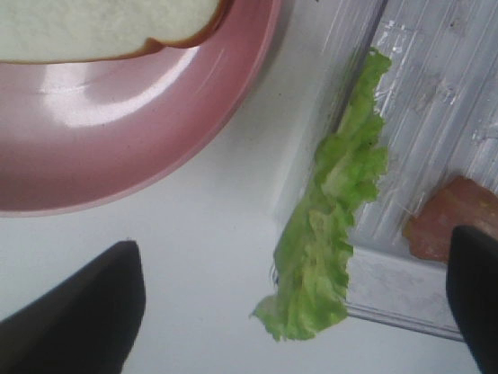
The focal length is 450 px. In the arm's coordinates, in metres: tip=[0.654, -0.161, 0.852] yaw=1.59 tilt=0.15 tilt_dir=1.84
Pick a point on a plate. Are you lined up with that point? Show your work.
Plate: at (93, 131)
Going straight down, the gripper lands at: (251, 145)
Error right in the image ≈ -0.071 m
Error up in the image ≈ 0.009 m
Image right, in the arm's axes = (cos(yaw), sin(yaw)) = (cos(1.59), sin(1.59)) = (-0.019, 1.000)
Image up, in the arm's axes = (-sin(yaw), cos(yaw)) = (-1.000, -0.019)
Move = error right × image right + error up × image up = -0.071 × (-0.019, 1.000) + 0.009 × (-1.000, -0.019) = (-0.008, -0.071) m
Target = tip + move = (0.654, -0.161) + (-0.008, -0.071) = (0.646, -0.232) m
Length of the move = √((-0.008)² + (-0.071)²) = 0.071 m
Lined up (within 0.02 m)? 0.071 ≥ 0.02, so no
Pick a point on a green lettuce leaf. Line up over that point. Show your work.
Green lettuce leaf: at (348, 188)
Going straight down, the gripper lands at: (251, 145)
Error right in the image ≈ 0.046 m
Error up in the image ≈ -0.020 m
Image right, in the arm's axes = (cos(yaw), sin(yaw)) = (cos(1.59), sin(1.59)) = (-0.019, 1.000)
Image up, in the arm's axes = (-sin(yaw), cos(yaw)) = (-1.000, -0.019)
Move = error right × image right + error up × image up = 0.046 × (-0.019, 1.000) + (-0.020) × (-1.000, -0.019) = (0.019, 0.046) m
Target = tip + move = (0.654, -0.161) + (0.019, 0.046) = (0.673, -0.115) m
Length of the move = √(0.019² + 0.046²) = 0.050 m
Lined up already (within 0.02 m)? 0.050 ≥ 0.02, so no
